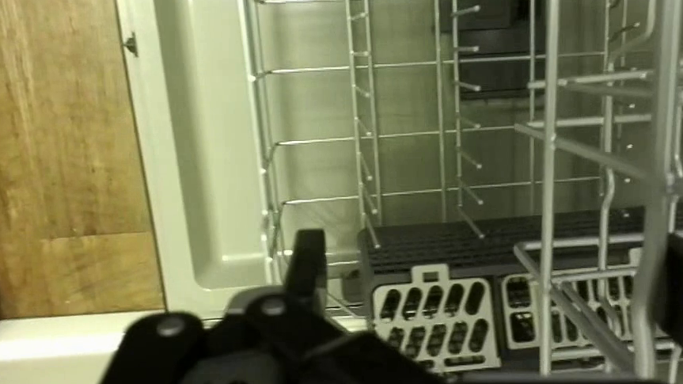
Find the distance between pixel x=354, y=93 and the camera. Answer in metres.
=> 0.586 metres
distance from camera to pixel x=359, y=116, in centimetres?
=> 60.4 centimetres
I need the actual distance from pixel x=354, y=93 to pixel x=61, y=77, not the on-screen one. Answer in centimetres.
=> 42.9 centimetres
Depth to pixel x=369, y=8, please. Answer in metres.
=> 0.583 metres
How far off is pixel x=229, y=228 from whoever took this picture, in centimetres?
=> 63.6 centimetres
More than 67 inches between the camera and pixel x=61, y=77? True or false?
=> false
